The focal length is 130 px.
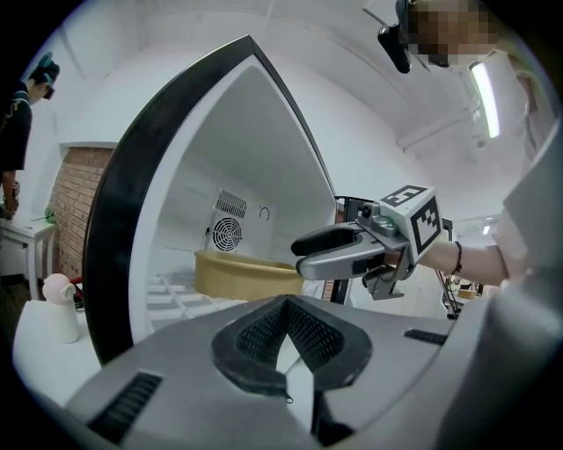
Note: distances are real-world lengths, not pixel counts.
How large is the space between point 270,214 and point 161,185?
39.8cm

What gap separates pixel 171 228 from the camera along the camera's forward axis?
0.663 feet

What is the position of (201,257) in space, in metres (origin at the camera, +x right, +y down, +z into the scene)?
(-0.093, 0.037, 0.137)

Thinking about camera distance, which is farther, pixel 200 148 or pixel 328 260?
pixel 200 148

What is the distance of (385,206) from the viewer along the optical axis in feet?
0.457

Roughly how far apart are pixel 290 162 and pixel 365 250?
188 mm

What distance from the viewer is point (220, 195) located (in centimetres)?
28.6

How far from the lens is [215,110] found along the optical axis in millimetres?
124

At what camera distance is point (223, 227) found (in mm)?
290

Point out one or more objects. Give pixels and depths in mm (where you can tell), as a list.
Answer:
- white bottle (61, 306)
- container (243, 274): 146 mm

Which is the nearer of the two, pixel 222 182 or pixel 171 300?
pixel 171 300

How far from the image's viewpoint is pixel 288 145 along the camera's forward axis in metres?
0.184

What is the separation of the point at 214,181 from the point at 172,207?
0.107m

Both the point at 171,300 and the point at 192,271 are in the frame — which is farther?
the point at 192,271

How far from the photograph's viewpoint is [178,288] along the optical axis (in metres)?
0.128

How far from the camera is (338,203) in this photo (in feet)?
1.202

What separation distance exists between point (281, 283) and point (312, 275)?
0.196ft

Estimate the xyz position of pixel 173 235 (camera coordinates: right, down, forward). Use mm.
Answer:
(-202, 19, 205)
